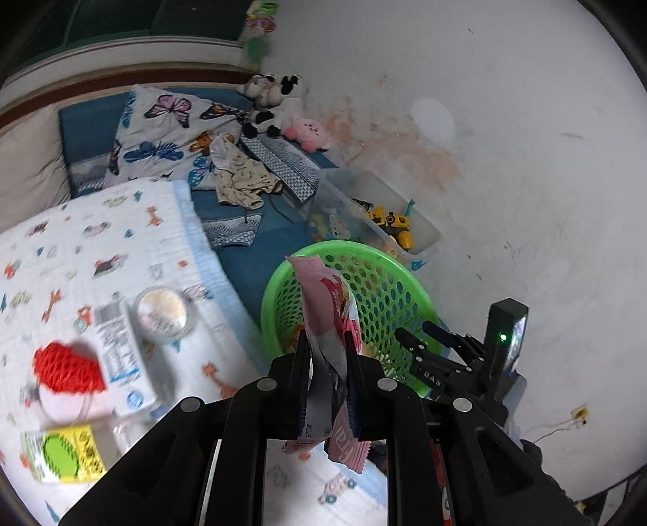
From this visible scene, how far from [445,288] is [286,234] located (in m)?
0.649

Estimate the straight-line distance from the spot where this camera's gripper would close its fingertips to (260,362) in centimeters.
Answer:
16.7

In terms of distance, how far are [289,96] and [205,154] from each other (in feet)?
1.570

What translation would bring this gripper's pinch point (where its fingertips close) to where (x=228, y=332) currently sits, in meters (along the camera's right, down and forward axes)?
(-0.111, 0.033, 0.143)

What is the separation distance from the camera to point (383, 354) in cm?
45.7

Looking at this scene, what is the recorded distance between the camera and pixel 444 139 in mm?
717

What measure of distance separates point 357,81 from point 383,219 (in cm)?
68.7

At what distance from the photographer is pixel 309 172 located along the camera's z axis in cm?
92.5

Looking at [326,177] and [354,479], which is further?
[326,177]

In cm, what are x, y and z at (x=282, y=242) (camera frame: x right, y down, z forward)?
(-14.3, -11.7, 86.1)

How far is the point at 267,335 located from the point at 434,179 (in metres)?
0.827

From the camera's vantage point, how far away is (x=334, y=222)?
816 mm

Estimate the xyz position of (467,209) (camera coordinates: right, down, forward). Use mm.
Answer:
(514, -235, 754)

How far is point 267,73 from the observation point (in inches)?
41.76

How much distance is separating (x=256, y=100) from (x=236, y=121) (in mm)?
191

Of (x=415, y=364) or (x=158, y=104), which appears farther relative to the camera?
(x=158, y=104)

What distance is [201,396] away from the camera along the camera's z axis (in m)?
0.214

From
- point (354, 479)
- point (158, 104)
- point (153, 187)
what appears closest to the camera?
point (354, 479)

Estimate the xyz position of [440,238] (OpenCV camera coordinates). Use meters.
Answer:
(0.430, -0.136, 0.835)

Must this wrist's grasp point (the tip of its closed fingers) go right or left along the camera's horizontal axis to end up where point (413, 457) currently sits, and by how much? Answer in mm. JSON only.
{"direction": "right", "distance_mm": 22}

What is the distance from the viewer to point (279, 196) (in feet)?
3.422

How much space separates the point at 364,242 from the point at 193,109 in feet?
2.964

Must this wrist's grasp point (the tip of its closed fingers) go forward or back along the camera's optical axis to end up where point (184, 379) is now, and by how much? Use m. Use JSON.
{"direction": "forward", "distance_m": 0.087}

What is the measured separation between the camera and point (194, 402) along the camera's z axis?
0.065 metres

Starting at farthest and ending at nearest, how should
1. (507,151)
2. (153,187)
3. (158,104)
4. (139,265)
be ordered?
(158,104) > (507,151) > (153,187) > (139,265)

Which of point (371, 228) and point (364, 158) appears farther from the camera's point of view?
point (364, 158)

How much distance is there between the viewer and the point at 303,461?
0.208m
